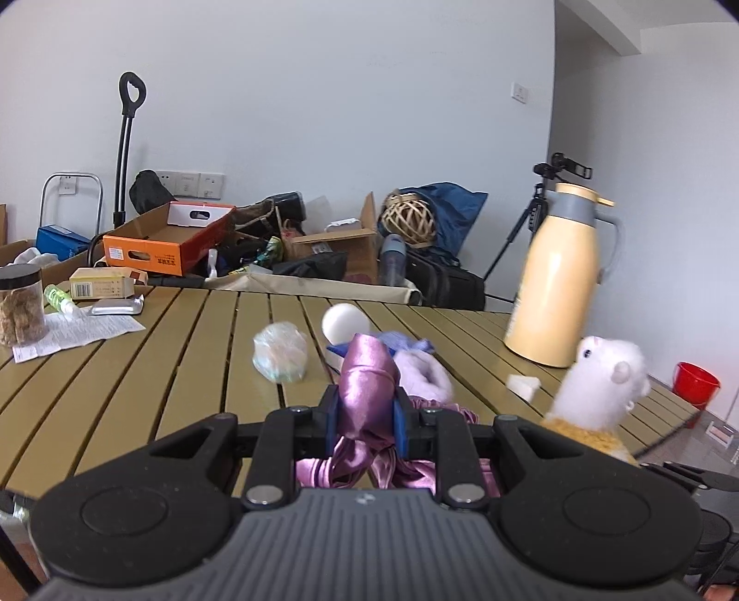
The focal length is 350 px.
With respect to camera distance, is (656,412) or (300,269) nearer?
(656,412)

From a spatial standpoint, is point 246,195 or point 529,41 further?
point 529,41

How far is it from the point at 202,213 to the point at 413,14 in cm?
118.9

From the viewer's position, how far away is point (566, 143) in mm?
2301

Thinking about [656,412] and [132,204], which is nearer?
[656,412]

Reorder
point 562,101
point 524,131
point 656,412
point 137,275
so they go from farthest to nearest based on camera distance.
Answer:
1. point 562,101
2. point 524,131
3. point 137,275
4. point 656,412

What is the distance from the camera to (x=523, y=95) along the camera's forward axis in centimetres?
130.5

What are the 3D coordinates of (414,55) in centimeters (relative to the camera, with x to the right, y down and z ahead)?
(19.4, -103.3, 112.1)

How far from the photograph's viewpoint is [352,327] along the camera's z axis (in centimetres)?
46.9

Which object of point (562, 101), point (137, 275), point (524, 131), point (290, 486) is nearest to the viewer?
point (290, 486)

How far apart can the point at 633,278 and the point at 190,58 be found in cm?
282.5

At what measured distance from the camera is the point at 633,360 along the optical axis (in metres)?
0.18

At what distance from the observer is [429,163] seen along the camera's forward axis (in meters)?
1.27

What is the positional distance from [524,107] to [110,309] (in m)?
1.75

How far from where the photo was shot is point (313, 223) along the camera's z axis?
1.10 m

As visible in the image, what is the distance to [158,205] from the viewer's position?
91.6cm

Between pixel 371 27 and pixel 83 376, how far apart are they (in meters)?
1.45

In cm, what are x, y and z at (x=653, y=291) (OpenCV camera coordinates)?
(196.4, -12.0, 176.5)

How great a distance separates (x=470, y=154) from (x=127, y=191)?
4.436 feet

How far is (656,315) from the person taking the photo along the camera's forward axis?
1741 millimetres

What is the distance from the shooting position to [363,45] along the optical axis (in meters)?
1.06

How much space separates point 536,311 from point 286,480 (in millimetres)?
564

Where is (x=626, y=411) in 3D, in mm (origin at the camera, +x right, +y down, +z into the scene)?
(180, 71, 181)
